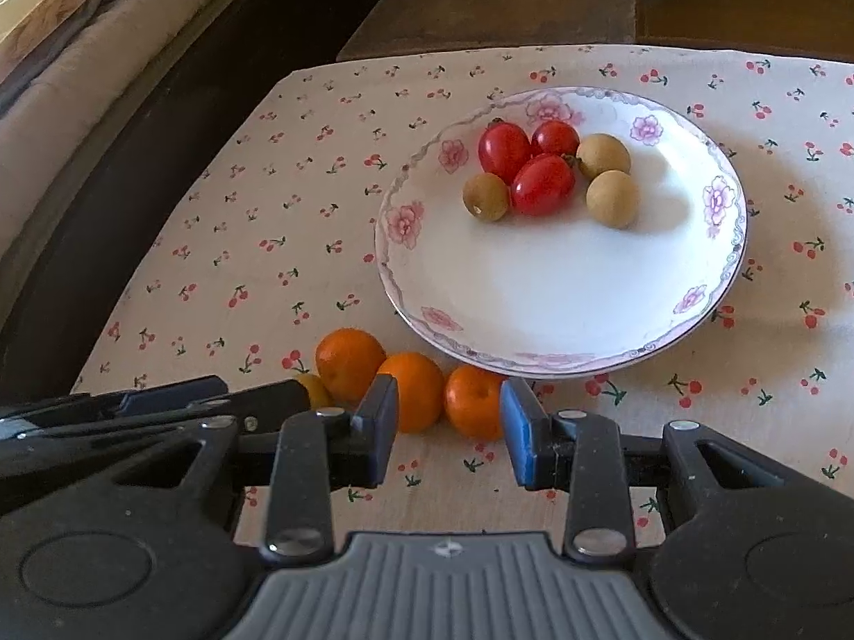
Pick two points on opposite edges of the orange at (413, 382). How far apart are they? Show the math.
Actual size ≈ 3.3 cm
Endpoints: (403, 352), (429, 425)
Size in pixels = √((429 − 403)² + (425 − 352)²) = 77 px
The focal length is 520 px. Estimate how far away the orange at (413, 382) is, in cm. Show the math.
Distance = focal length × actual size / size in pixels = 520 × 3.3 / 77 = 22.3 cm
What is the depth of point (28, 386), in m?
0.274
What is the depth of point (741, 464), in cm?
7.1
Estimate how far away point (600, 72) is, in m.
0.333
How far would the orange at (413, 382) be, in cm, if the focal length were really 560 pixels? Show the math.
Distance = focal length × actual size / size in pixels = 560 × 3.3 / 77 = 24.0 cm
